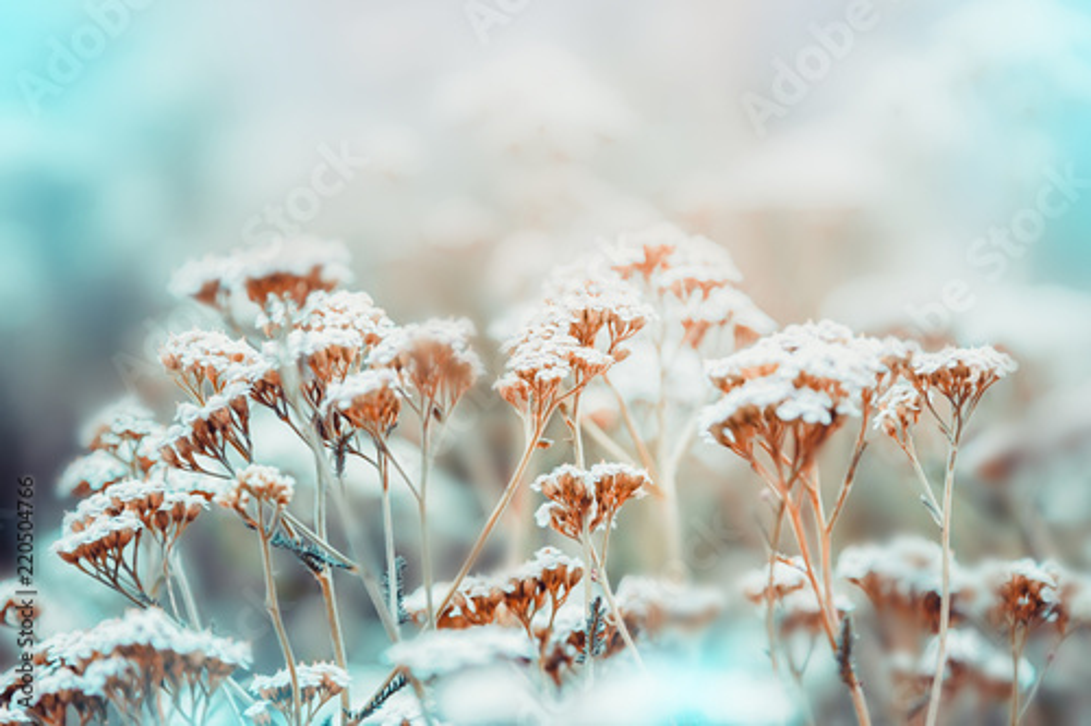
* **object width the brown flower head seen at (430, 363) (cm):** 3.0
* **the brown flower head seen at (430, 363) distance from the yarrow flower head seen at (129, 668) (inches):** 4.7
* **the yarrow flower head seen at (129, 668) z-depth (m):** 0.381
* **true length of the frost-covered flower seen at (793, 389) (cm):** 5.1
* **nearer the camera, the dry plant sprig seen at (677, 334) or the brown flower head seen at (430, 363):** brown flower head
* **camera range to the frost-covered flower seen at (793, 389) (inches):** 14.2
